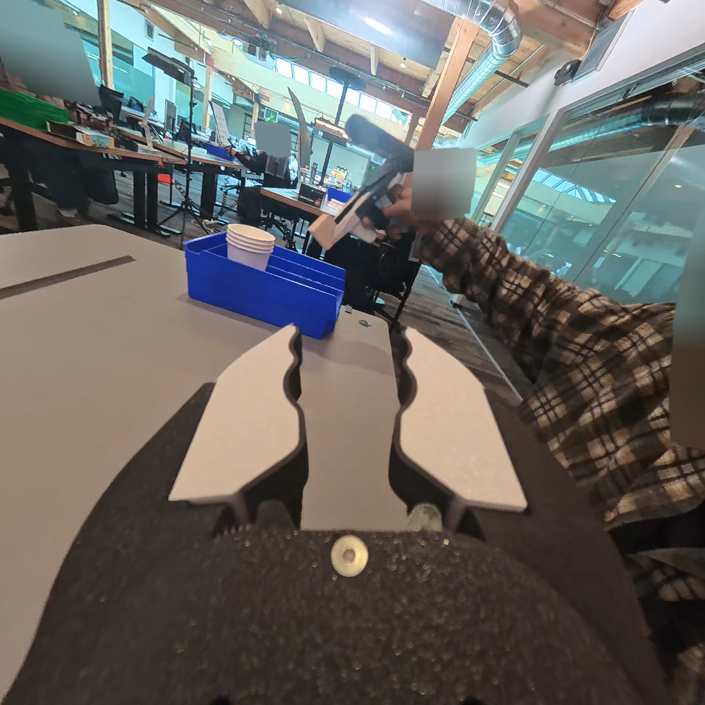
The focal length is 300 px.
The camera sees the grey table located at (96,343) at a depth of 38 cm.
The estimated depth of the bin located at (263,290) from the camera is 54 cm.
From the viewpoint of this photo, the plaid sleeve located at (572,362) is 43 cm away.
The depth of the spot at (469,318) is 402 cm.
